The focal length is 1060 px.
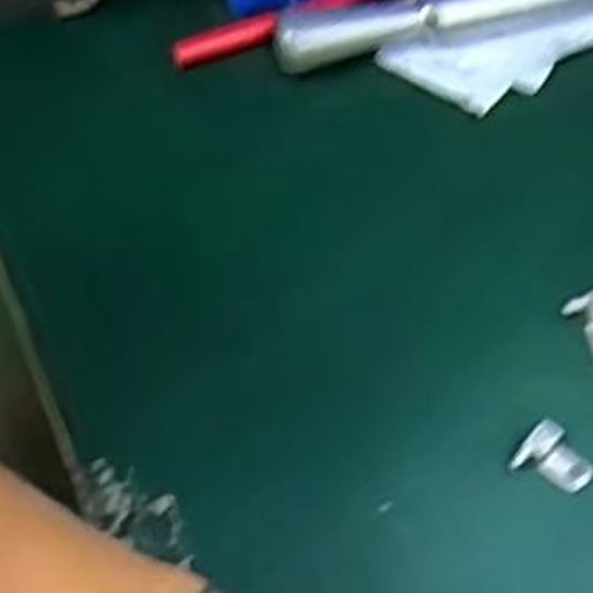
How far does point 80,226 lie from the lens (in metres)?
0.412

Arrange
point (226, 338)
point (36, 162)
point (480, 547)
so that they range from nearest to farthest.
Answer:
1. point (480, 547)
2. point (226, 338)
3. point (36, 162)

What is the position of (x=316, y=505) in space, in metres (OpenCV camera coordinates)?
(0.007, 0.068, 0.342)

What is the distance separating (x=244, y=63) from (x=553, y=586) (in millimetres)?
230

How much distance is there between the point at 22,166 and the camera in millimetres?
426

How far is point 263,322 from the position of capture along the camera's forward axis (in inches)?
15.07

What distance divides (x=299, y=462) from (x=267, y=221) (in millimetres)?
97

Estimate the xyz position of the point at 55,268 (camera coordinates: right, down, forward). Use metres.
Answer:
(-0.090, -0.010, 0.405)

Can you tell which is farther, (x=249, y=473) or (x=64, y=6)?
(x=64, y=6)

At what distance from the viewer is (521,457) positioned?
1.104 ft

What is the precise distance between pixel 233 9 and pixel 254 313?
127 millimetres

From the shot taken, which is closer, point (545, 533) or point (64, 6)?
point (545, 533)

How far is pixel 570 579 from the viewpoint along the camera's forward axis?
0.326 m

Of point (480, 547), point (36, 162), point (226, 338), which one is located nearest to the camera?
point (480, 547)

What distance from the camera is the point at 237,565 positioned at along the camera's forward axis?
335mm

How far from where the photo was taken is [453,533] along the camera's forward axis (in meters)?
0.334

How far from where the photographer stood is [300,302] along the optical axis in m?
0.384

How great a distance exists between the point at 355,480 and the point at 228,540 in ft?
0.150

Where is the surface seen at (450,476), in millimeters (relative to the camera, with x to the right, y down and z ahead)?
(50, 59, 343)

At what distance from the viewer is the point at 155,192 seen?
16.20 inches

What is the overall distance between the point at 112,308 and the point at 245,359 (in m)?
0.056

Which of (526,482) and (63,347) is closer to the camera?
(526,482)

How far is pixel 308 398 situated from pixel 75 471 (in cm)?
8.1
